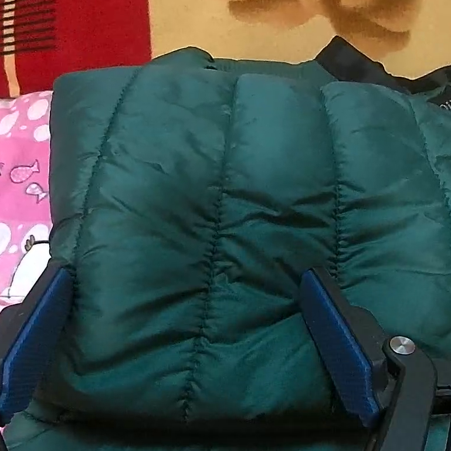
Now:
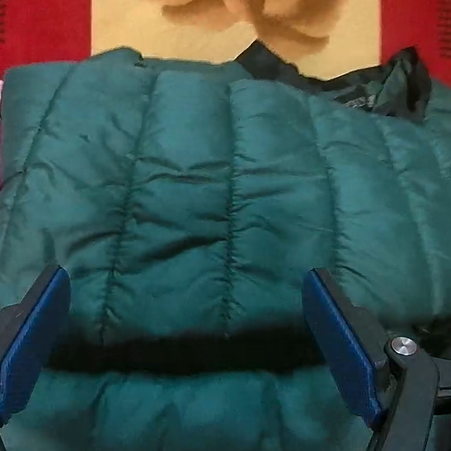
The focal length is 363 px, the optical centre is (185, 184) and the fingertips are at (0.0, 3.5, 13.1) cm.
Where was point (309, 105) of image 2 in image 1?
[412, 110]
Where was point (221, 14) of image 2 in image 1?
[293, 8]
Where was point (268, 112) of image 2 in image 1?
[370, 121]
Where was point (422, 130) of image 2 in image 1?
out of view
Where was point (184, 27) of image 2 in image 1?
[254, 24]
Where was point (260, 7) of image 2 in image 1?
out of view
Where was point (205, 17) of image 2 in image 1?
[276, 13]
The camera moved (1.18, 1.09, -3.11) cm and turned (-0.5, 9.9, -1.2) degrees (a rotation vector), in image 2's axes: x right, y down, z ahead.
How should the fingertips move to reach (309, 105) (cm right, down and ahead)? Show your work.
Same point in image 1: (412, 110)
Lens distortion: too large to triangulate
Estimated depth ≈ 21.0 cm
Right of the camera ≈ 7.6 cm
Down from the camera ≈ -4.8 cm
From the fingertips = (right, down, depth) − fingertips = (7.6, -4.8, 21.0) − (0.0, 3.5, 13.1) = (7.6, -8.3, 7.9) cm
Would closing now pinch that exact spot? no
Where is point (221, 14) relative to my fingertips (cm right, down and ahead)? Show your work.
Same point in image 1: (293, 8)
Lens distortion: too large to triangulate
Estimated depth ≈ 28.2 cm
Right of the camera ≈ 3.0 cm
Down from the camera ≈ -14.4 cm
From the fingertips = (right, down, depth) − fingertips = (3.0, -14.4, 28.2) − (0.0, 3.5, 13.1) = (3.0, -17.9, 15.1) cm
Would closing now pinch that exact spot? no
